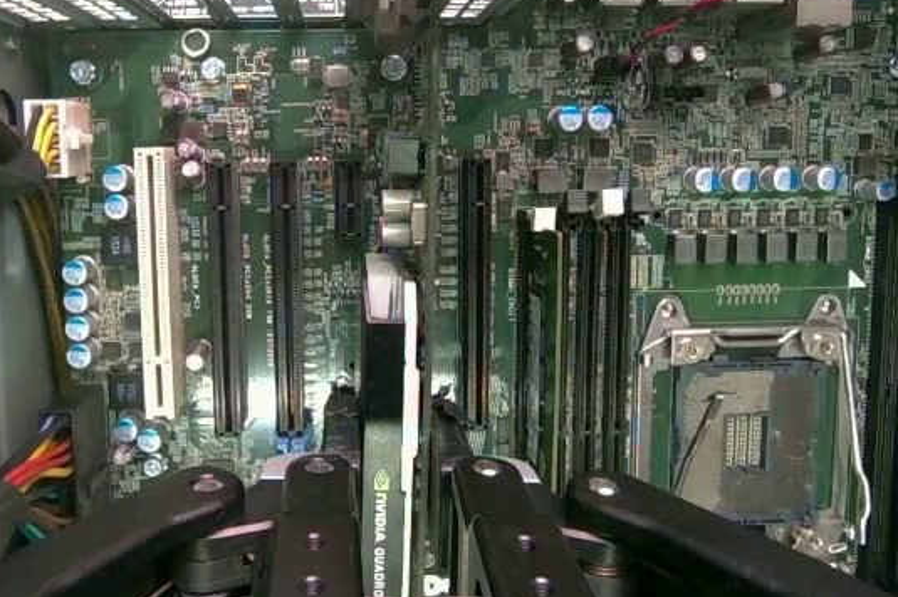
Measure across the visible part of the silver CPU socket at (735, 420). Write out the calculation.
Real size ~ 7.4 cm
Edge pixels: (638, 422), (856, 419)
Size in pixels = sqrt((856 - 638)**2 + (422 - 419)**2) = 218 px
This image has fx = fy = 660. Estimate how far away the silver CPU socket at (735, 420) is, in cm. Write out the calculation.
Distance from the camera = focal length * real size / size in pixels = 660 * 7.4 / 218 = 22.4 cm
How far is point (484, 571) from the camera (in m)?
0.079
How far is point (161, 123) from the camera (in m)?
0.214
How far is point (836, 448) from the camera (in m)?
0.228
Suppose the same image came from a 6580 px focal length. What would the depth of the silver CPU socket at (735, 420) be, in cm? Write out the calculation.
Distance from the camera = focal length * real size / size in pixels = 6580 * 7.4 / 218 = 223.4 cm
